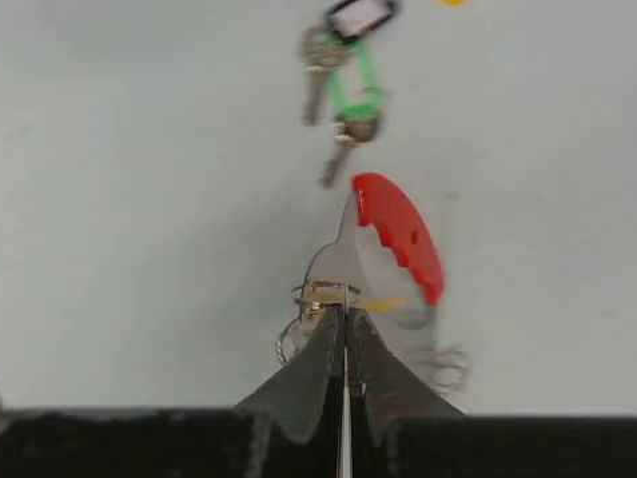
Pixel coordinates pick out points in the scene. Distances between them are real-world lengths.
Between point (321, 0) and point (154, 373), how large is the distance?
210 mm

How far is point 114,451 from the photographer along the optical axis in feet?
0.109

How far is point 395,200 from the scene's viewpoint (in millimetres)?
287

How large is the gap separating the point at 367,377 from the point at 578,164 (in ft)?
0.939

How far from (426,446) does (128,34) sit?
0.886 feet

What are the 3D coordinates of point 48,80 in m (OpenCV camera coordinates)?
(-0.124, -0.073, 0.249)

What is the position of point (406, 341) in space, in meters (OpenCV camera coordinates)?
(0.049, 0.057, 0.286)

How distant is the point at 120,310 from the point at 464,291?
0.184 meters

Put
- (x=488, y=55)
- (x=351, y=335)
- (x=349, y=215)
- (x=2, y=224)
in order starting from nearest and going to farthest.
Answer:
(x=351, y=335) → (x=2, y=224) → (x=349, y=215) → (x=488, y=55)

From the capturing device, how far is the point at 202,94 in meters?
0.266

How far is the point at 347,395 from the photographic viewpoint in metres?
0.085

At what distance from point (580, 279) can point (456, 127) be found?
125mm

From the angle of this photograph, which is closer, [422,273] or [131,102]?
[131,102]

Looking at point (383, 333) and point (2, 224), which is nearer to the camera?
point (2, 224)

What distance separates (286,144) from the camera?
275mm

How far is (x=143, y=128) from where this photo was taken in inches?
10.17

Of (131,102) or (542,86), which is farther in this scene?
(542,86)

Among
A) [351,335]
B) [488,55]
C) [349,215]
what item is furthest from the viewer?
[488,55]

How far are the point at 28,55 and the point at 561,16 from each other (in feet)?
0.981

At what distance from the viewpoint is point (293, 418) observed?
2.88 inches

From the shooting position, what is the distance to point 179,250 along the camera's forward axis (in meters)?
0.260

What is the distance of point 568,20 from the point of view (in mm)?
322

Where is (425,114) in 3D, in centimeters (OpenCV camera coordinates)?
(6.1, -7.1, 29.5)
